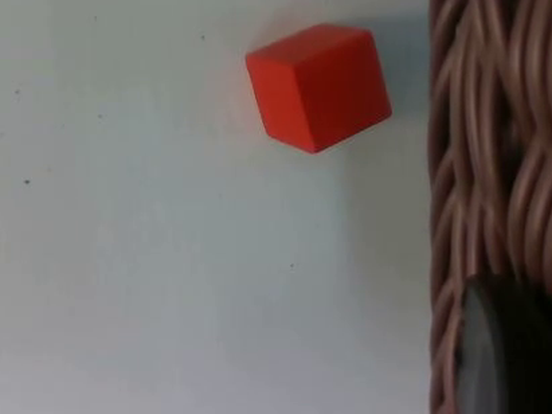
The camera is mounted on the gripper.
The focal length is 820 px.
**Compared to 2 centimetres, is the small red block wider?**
Yes.

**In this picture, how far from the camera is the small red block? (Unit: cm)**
23.6 centimetres.

